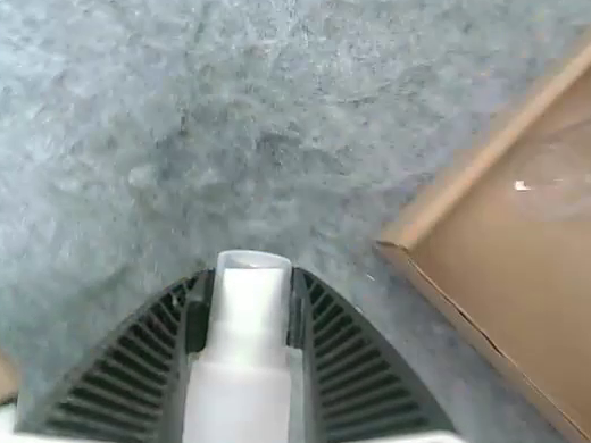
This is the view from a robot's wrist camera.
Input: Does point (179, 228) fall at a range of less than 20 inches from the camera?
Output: Yes
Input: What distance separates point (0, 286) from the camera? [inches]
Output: Roughly 10.7 inches.
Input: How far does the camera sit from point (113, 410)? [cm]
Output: Around 8.8 centimeters.
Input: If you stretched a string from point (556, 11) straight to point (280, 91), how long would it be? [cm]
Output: Looks like 16.6 centimeters.
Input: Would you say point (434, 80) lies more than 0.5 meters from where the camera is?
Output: No
